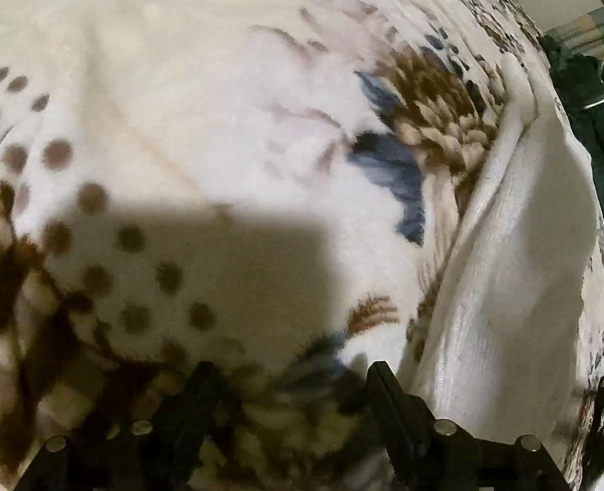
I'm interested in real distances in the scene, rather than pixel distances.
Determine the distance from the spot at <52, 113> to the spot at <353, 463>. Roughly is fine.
My estimate is 202 mm.
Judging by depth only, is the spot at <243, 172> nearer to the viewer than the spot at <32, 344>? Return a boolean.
False
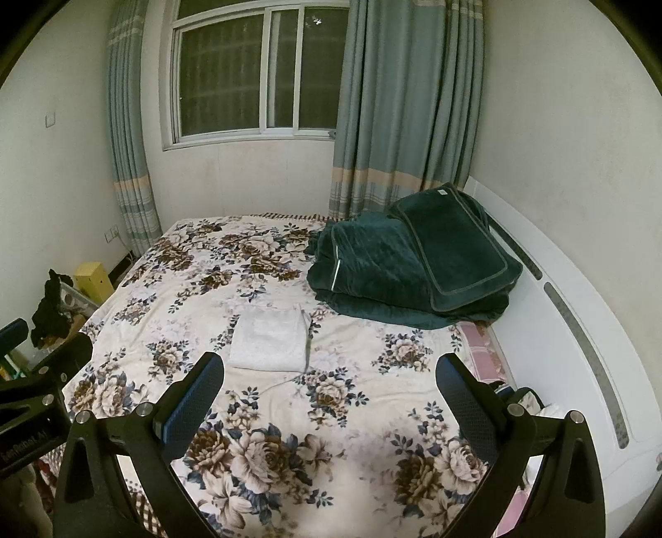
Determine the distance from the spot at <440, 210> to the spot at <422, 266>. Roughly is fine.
My estimate is 330 mm.
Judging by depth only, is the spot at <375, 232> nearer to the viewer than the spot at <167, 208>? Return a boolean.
True
